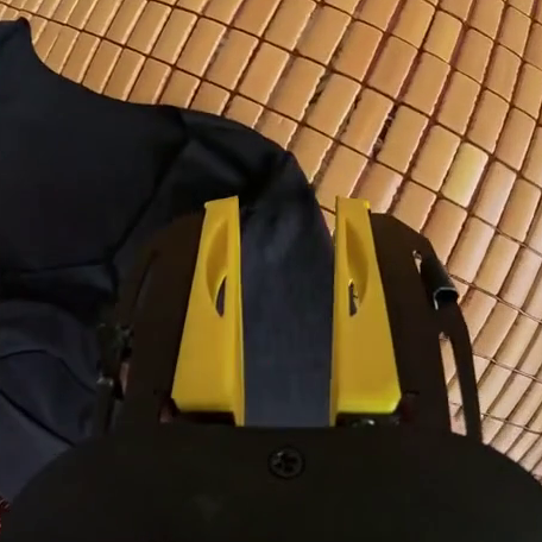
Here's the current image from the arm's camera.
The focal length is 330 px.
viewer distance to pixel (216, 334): 7.5cm
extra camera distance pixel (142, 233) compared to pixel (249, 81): 3.3cm
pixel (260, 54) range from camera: 15.6cm
